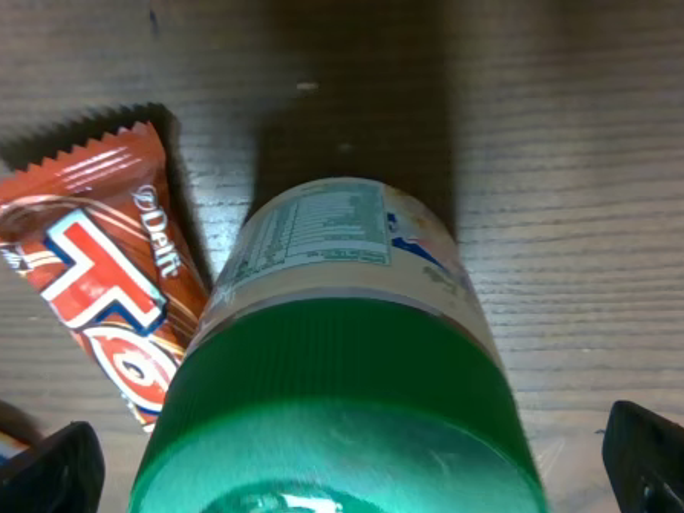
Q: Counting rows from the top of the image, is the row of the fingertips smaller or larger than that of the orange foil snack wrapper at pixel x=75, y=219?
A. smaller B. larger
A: B.
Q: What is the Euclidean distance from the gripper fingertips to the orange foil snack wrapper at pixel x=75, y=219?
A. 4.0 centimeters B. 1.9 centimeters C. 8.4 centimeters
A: C.
